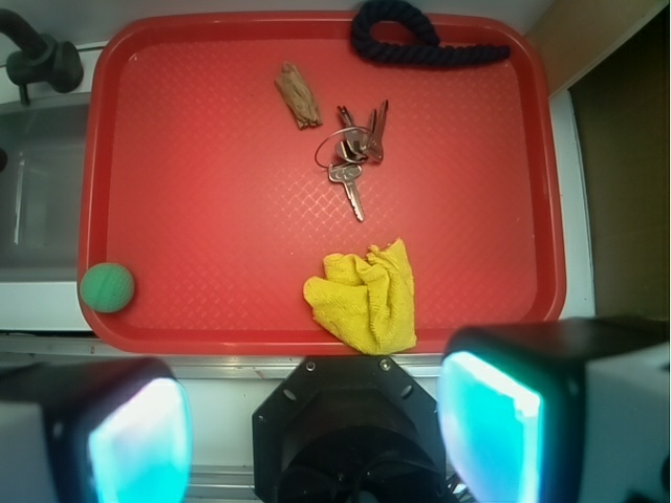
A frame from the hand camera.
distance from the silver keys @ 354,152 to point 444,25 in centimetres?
14.9 centimetres
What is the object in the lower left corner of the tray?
A green ball
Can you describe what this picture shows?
A red tray beside a small sink holds a bunch of keys, a yellow cloth, a green ball, a dark rope and a small tan bundle, with a black gripper at the bottom edge.
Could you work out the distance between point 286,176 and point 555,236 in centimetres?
23.3 centimetres
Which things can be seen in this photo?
Tray, keys, cloth, ball, rope, tan bundle, sink, faucet
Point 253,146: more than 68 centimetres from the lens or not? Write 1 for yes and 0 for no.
0
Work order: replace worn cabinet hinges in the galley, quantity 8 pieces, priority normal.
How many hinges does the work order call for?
The work order calls for 8 pieces.
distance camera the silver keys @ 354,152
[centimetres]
29.1 centimetres
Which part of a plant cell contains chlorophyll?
The chloroplast
